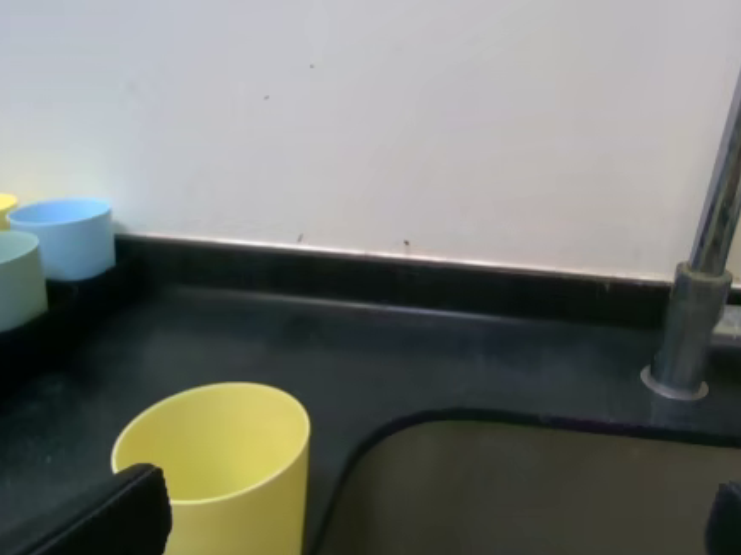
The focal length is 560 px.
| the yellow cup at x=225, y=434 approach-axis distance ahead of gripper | 13 centimeters |
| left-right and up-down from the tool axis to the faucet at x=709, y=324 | right by 17 centimeters, then down by 11 centimeters |
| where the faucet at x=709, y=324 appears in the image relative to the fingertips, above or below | above |
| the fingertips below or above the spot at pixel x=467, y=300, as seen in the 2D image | below |
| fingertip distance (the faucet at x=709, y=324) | 32 centimeters |
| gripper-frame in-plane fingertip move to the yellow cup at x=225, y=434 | left by 11 centimeters, then down by 10 centimeters |
